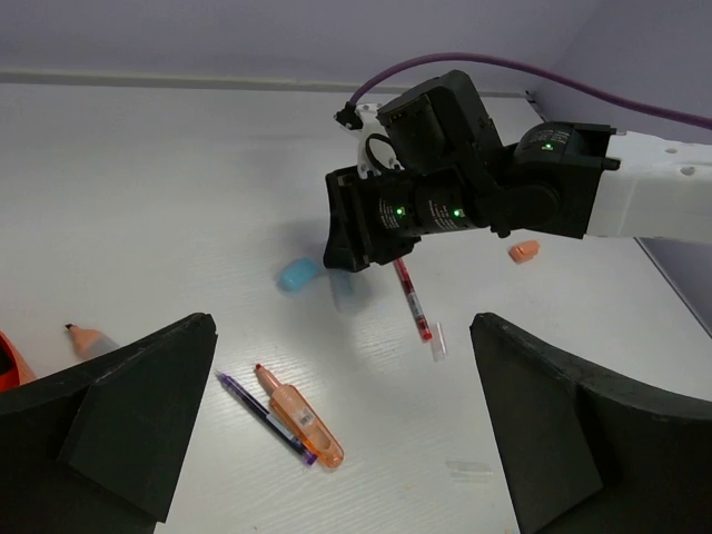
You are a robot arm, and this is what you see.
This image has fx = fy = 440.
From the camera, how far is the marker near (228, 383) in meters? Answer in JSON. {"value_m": 0.392}
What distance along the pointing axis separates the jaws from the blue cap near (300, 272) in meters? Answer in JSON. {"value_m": 0.215}
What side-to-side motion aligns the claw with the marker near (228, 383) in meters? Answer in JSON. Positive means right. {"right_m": -0.112}
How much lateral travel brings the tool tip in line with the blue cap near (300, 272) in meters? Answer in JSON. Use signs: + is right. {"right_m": -0.056}
